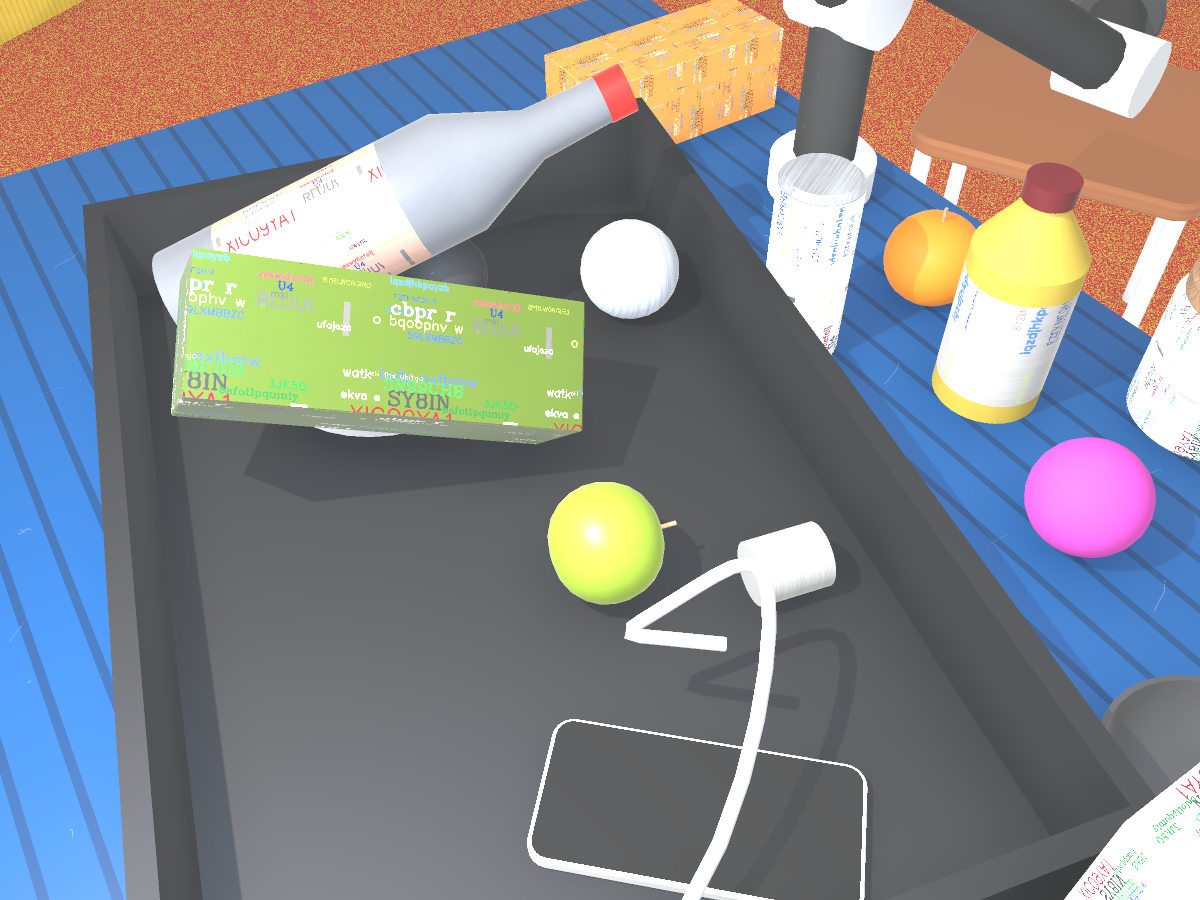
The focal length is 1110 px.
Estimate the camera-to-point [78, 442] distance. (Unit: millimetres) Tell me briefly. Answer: Roughly 698 millimetres.
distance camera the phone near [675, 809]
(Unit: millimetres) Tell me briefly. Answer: Around 519 millimetres.
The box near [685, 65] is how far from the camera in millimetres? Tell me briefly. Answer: Maybe 875 millimetres.
